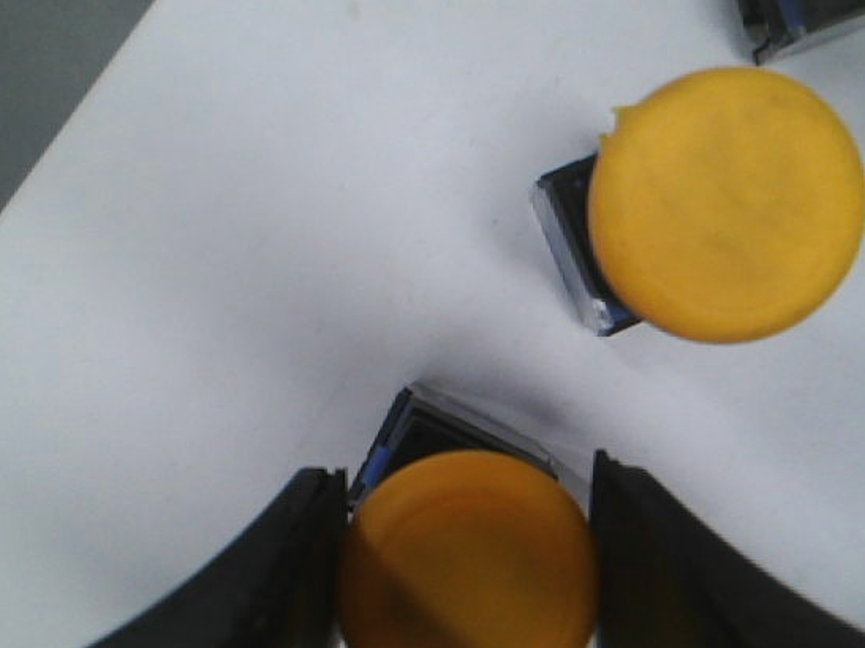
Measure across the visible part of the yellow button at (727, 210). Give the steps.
Physical size: about 3.8 cm
Opposite edges: (727, 68), (727, 340)
Size in pixels = 340 - 68 = 272 px
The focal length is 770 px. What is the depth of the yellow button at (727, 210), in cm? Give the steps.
Depth = focal length * physical size / size in pixels = 770 * 3.8 / 272 = 10.8 cm
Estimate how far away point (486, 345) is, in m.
0.184
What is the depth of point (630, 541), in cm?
10.7
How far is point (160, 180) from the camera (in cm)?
17.8
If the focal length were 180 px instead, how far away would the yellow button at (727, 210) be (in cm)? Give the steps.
Depth = focal length * physical size / size in pixels = 180 * 3.8 / 272 = 2.5 cm
